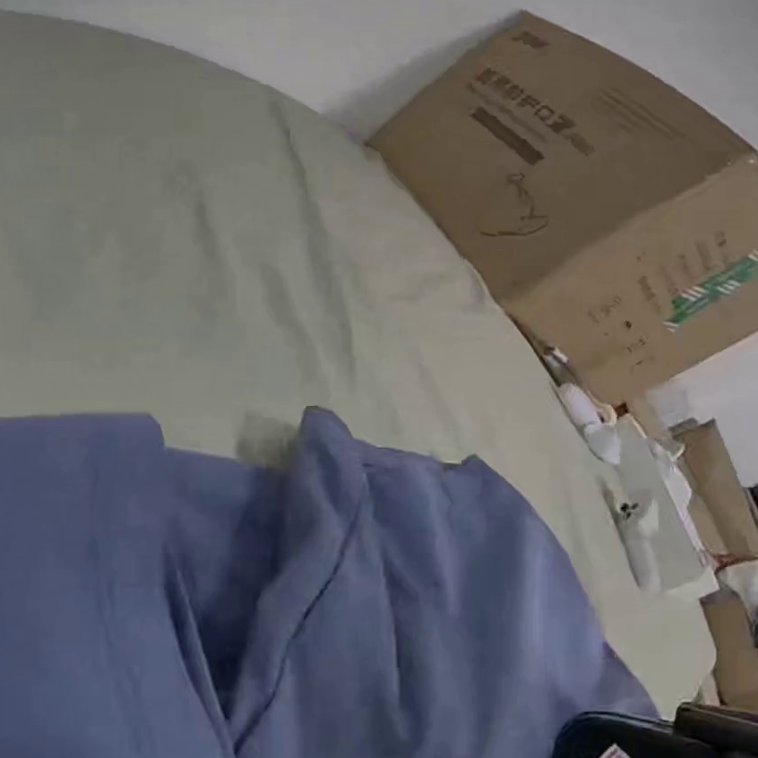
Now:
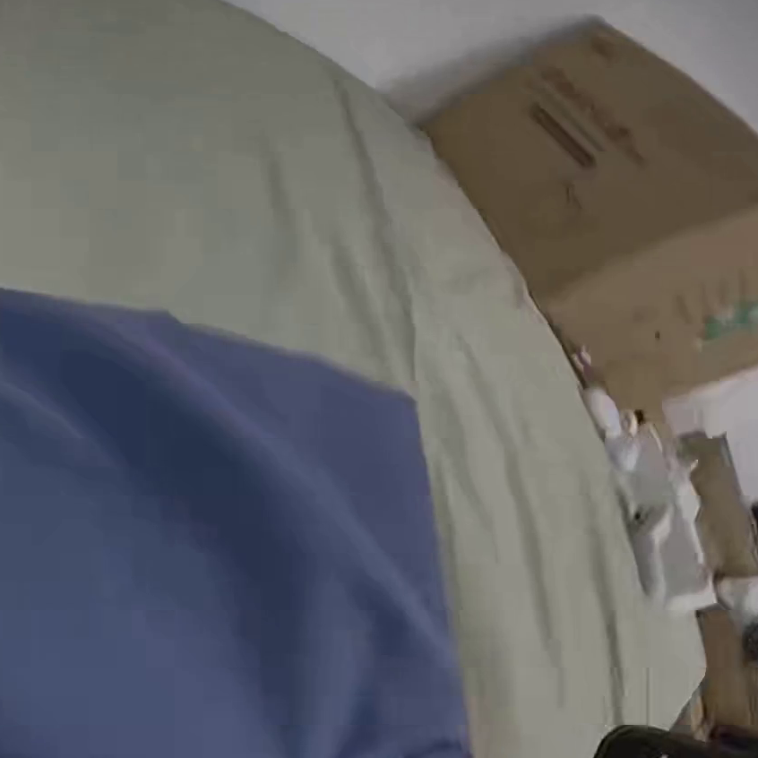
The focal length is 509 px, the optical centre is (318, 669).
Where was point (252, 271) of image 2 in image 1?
[177, 307]
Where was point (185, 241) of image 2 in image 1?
[108, 287]
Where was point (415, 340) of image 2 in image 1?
[357, 355]
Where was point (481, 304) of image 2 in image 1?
[435, 312]
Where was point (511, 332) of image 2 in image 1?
[469, 337]
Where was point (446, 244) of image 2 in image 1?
[395, 257]
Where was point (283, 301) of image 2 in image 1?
[210, 332]
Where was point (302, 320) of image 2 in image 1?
[231, 348]
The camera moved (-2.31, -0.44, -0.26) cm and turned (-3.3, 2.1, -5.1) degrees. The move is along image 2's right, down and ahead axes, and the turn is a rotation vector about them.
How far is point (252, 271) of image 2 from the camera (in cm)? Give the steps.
Same point in image 1: (177, 307)
Lens distortion: too large to triangulate
Estimated depth ≈ 16.0 cm
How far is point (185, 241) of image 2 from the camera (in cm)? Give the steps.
Same point in image 1: (108, 287)
Lens distortion: too large to triangulate
Estimated depth ≈ 14.1 cm
